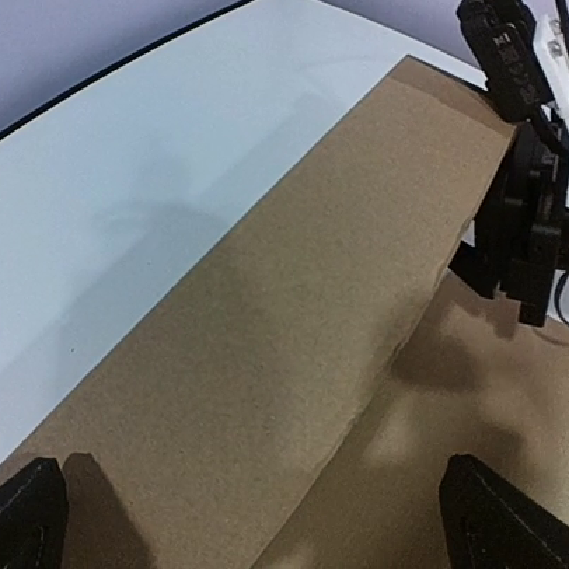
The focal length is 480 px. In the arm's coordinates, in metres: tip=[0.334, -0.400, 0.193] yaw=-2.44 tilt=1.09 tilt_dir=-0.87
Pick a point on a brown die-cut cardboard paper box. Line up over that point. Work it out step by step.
Brown die-cut cardboard paper box: pixel (255, 429)
Where the gripper would land: (247, 495)
Error right in the picture ≈ 0.001 m
Error up in the picture ≈ 0.017 m
Picture right, in the arm's axes = (cos(yaw), sin(yaw)) = (cos(-2.44), sin(-2.44)) = (-0.764, -0.645)
Picture up, in the arm's axes = (-sin(yaw), cos(yaw)) = (0.645, -0.764)
Move = error right × picture right + error up × picture up = 0.001 × (-0.764, -0.645) + 0.017 × (0.645, -0.764) = (0.010, -0.014) m
Target = tip + move = (0.334, -0.400) + (0.010, -0.014) = (0.344, -0.414) m
Distance to move = √(0.010² + (-0.014)²) = 0.017 m
Lined up to begin with (within 0.02 m)? 0.017 < 0.02, so yes
